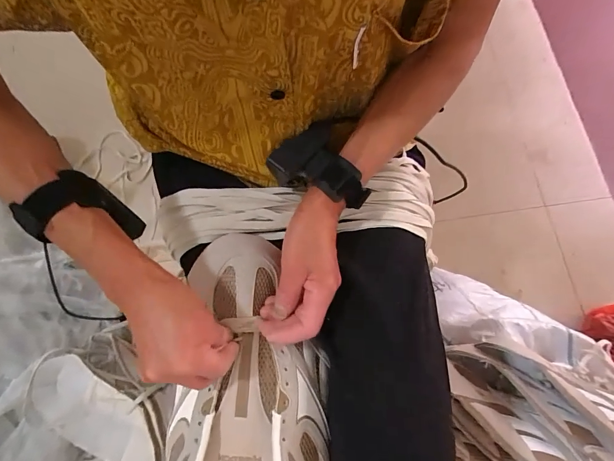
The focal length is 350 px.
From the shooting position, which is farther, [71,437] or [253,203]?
[71,437]

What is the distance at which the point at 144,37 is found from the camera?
0.777 ft

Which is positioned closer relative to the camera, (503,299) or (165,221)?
(165,221)

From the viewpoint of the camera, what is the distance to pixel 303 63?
26.1 cm

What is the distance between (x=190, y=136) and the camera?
32.2 cm

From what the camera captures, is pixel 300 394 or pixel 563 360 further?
pixel 563 360

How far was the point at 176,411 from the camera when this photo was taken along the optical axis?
32.5 centimetres

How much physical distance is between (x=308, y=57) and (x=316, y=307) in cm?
19.6

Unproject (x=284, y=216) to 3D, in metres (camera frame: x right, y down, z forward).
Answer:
(-0.023, -0.014, 0.357)

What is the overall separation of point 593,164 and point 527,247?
227mm

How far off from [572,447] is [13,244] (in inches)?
35.44

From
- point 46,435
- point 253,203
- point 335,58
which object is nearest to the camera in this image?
point 335,58

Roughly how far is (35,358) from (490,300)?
787 mm

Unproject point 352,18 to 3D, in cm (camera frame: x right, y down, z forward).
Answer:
(3.0, -13.6, 22.3)

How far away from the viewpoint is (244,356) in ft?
1.011

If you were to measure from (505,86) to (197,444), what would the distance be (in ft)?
2.910

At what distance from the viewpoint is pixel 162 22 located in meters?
0.230

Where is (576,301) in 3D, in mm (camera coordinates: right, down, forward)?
(522, 138, 672)

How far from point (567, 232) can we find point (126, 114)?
2.646 ft

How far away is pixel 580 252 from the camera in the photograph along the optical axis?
0.696 m

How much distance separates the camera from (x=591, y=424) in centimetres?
42.3

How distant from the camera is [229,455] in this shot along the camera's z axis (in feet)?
0.934

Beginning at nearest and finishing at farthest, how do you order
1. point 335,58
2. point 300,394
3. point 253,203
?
point 335,58 < point 300,394 < point 253,203
